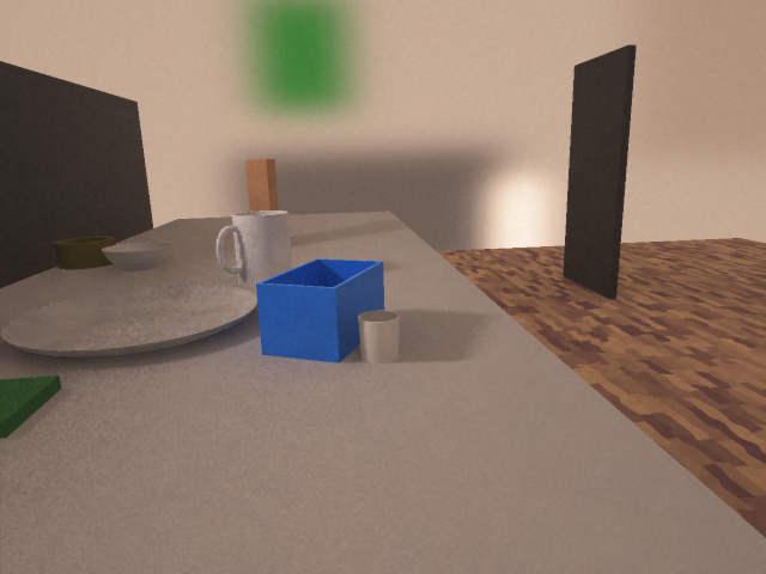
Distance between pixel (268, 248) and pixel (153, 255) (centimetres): 28.3 centimetres
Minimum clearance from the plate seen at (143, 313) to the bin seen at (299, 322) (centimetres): 5.8 centimetres
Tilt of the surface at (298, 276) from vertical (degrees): 0 deg
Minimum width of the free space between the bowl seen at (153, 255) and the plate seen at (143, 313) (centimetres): 21.3 centimetres
